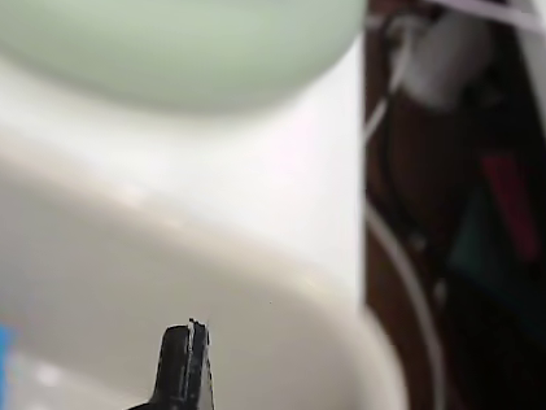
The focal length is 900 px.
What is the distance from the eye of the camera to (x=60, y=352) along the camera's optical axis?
314 millimetres

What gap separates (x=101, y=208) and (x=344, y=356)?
97 millimetres

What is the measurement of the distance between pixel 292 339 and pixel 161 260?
0.053 m

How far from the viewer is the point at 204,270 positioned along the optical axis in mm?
300

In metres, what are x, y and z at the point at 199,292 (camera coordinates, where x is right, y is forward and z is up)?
(-0.025, 0.304, -0.030)

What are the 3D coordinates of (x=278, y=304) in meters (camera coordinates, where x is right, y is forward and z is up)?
(0.002, 0.305, -0.034)

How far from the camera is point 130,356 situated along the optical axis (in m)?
0.318

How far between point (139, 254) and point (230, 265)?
0.031 meters

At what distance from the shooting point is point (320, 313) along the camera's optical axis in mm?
308

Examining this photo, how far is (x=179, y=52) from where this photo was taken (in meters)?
0.413

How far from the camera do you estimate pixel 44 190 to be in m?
0.282

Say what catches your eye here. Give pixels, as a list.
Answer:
- pale green ring [117,17]

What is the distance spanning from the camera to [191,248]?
297mm

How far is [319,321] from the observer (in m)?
0.308
